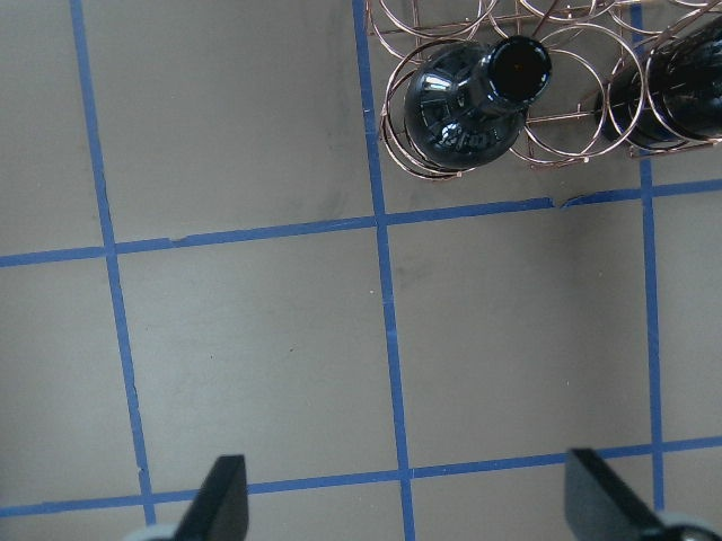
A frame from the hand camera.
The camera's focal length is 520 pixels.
Which way, and how far, should the hand shift sideways to be centered on the bottle at <469, 126>?
[A] right 47mm
[B] left 47mm

A

How far is the bottle at <469, 126> from where the picture was taken?
[A] 88mm
[B] 195mm
[C] 131mm
[D] 291mm

D

